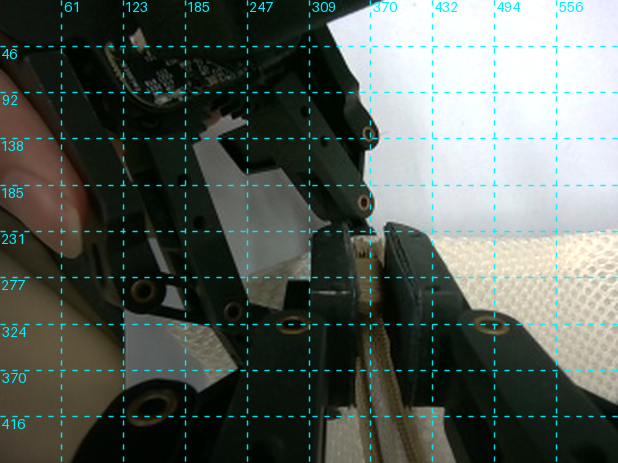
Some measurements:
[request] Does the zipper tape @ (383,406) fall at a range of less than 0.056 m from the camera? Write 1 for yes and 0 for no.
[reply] 0
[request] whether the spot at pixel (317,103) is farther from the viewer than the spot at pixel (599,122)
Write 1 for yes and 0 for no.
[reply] 0
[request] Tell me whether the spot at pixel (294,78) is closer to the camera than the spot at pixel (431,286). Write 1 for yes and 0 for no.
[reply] 0
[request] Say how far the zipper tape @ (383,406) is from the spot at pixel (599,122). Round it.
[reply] 0.18 m
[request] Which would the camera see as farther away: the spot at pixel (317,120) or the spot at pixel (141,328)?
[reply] the spot at pixel (141,328)
